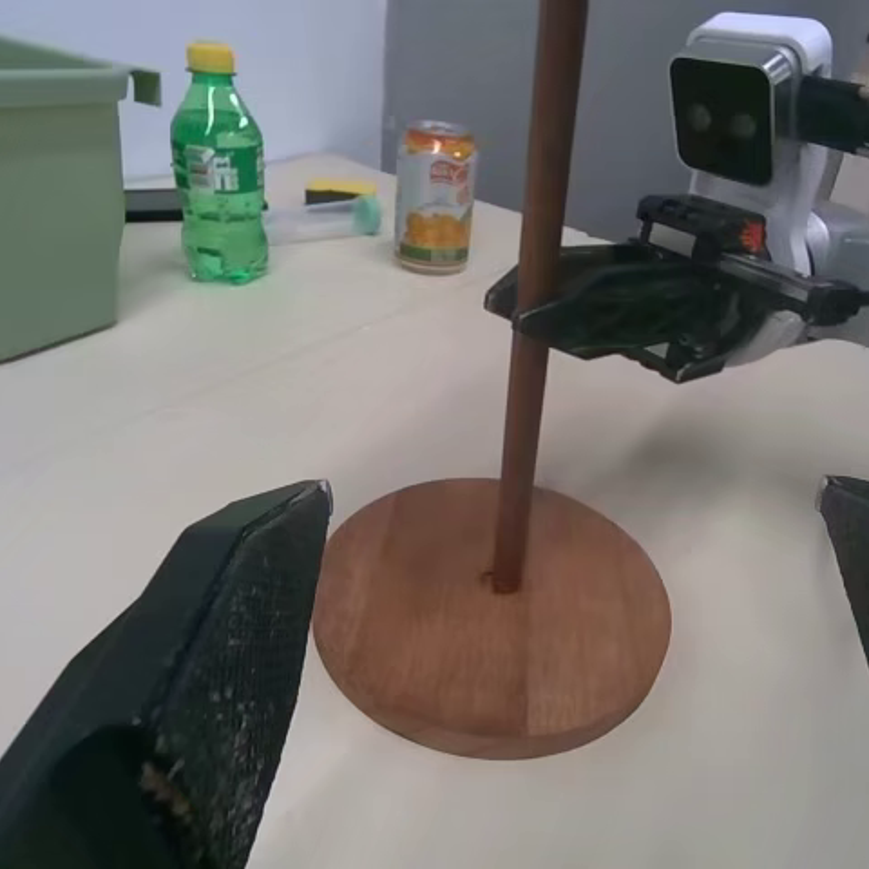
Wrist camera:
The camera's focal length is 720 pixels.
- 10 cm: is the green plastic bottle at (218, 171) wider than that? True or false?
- false
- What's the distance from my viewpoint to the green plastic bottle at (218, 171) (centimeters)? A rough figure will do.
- 47 cm
